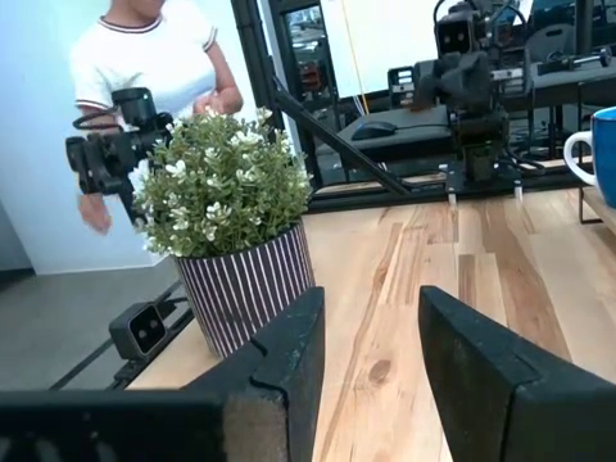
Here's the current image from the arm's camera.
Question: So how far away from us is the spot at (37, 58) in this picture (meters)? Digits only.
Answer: 2.332

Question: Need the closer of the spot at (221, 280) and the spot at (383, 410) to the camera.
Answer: spot at (383, 410)

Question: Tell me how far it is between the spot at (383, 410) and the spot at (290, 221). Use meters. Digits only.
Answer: 0.184

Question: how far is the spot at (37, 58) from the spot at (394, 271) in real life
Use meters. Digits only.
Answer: 2.586

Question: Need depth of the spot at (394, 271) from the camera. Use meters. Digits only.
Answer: 0.522

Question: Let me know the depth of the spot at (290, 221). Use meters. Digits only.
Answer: 0.398

